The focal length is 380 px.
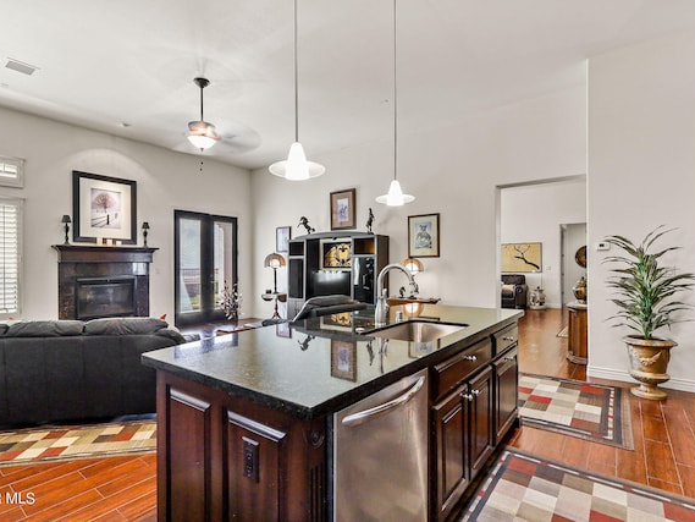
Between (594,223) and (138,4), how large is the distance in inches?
185

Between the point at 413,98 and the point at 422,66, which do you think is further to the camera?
the point at 413,98

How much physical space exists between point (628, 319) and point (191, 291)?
6867mm

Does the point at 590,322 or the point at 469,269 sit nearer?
the point at 590,322

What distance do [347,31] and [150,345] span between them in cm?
320

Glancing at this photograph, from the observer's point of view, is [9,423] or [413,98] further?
[413,98]

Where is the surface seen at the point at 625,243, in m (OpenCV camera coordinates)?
(2.77, -0.17, 3.84)

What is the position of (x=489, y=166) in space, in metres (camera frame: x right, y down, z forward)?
(2.03, -1.35, 5.48)

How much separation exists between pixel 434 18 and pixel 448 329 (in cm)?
276

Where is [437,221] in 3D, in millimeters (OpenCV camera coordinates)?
(1403, -610, 5945)

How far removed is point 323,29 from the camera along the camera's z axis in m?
3.48

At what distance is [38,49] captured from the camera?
3700 millimetres

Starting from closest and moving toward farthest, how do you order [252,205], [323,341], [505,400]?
[323,341] → [505,400] → [252,205]

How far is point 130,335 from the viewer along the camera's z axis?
9.26ft

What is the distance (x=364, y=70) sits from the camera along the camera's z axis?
424cm

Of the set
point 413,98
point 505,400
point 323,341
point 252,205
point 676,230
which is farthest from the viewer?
point 252,205

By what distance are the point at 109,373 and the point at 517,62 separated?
486cm

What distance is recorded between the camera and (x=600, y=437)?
2.69 m

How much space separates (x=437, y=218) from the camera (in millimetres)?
5945

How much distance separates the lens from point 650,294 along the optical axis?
346 centimetres

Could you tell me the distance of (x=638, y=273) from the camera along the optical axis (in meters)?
3.57

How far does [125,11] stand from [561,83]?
4690 millimetres

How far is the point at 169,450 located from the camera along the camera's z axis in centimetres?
147
